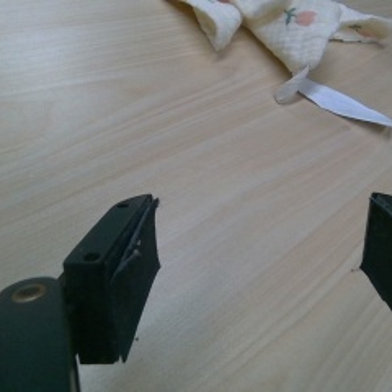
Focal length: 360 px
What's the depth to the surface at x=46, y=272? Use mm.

The depth is 152 millimeters.

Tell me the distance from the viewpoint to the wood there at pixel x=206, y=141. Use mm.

Around 216 millimeters.

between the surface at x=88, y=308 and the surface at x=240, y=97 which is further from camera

The surface at x=240, y=97 is the farther one.

